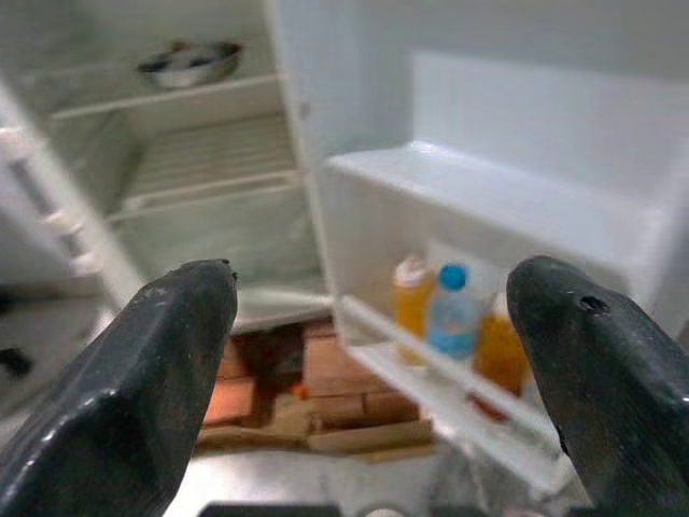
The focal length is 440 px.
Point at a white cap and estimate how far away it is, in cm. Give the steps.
Pixel: (412, 269)
Endpoints: (395, 271), (429, 271)
Size in the image = 429 - 395 = 34 px
Physical size ≈ 4.2 cm
Distance from the camera = focal length · physical size / size in the image = 440 · 4.2 / 34 = 54.4 cm
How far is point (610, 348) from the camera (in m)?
0.066
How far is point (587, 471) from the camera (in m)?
0.076
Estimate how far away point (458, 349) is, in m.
0.500
